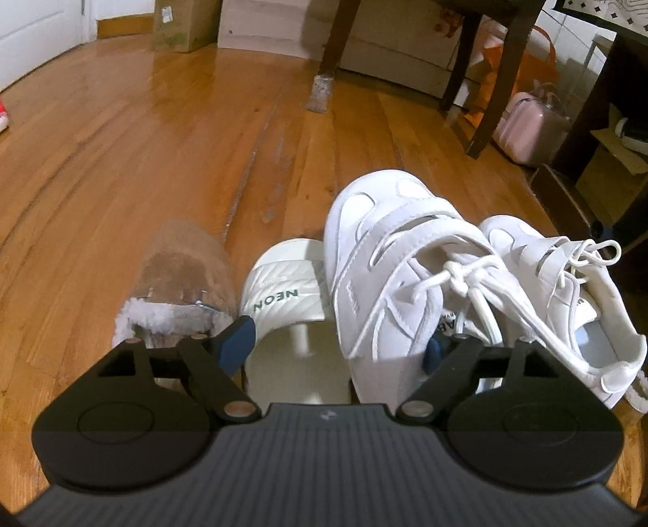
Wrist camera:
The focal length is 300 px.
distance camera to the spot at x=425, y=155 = 24.8 inches
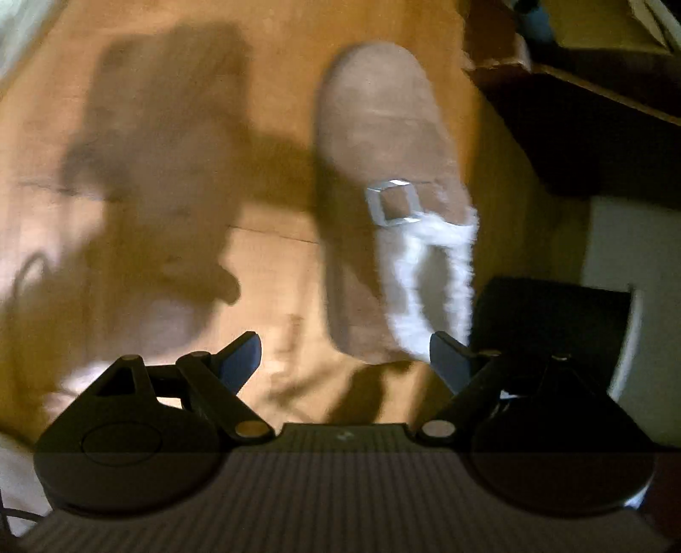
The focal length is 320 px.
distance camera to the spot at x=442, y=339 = 4.8 inches
